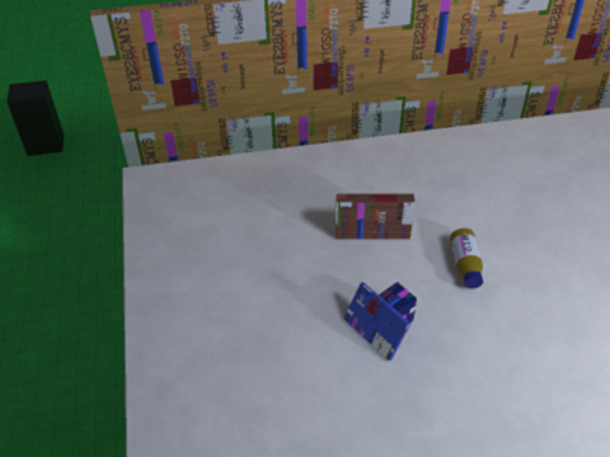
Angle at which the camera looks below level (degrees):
47
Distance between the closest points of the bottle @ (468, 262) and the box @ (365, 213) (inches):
2.6
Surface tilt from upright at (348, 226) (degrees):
0
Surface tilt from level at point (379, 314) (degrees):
62
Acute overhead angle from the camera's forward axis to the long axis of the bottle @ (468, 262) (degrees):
2
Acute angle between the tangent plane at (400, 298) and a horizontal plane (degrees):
1
